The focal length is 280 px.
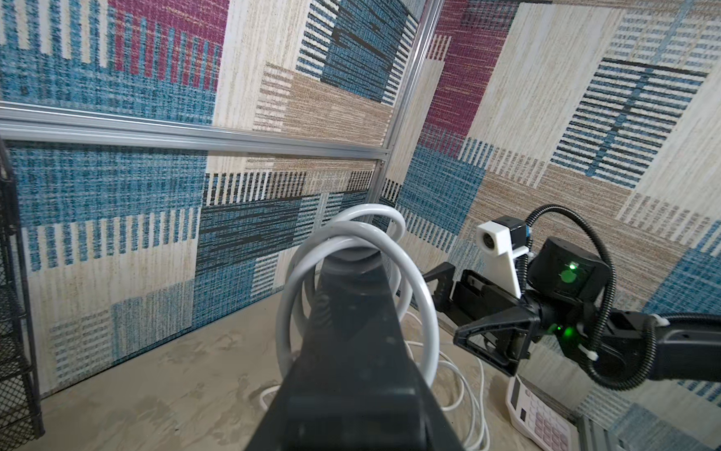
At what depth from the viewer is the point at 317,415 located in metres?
0.063

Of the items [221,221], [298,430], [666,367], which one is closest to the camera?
[298,430]

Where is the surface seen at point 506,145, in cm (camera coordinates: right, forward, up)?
(36.6, 69.6, 19.0)

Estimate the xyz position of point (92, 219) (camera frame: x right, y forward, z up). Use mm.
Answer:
(-348, 351, 8)

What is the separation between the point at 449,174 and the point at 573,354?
1.670 ft

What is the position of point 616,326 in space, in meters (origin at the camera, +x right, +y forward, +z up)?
(0.329, 0.370, -0.121)

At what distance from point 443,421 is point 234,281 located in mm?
622

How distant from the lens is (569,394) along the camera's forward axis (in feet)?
2.389

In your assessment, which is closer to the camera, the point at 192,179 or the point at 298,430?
the point at 298,430

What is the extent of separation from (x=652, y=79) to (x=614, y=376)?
1.783 feet

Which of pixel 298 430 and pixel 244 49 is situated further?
pixel 244 49

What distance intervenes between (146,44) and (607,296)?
627mm

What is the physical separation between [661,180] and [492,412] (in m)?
0.567

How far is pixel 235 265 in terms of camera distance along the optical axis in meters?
0.591

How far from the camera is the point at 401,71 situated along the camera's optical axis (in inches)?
30.11

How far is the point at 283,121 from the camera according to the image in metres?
0.523

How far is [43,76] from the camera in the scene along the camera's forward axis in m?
0.257

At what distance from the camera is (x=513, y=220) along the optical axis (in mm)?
337

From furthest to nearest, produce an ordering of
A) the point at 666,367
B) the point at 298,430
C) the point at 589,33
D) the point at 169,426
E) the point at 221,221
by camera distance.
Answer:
the point at 589,33
the point at 221,221
the point at 169,426
the point at 666,367
the point at 298,430

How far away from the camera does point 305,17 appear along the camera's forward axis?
46.2 cm

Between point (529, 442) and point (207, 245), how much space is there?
2.438ft

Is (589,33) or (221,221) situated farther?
(589,33)

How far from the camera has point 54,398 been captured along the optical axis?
1.297ft
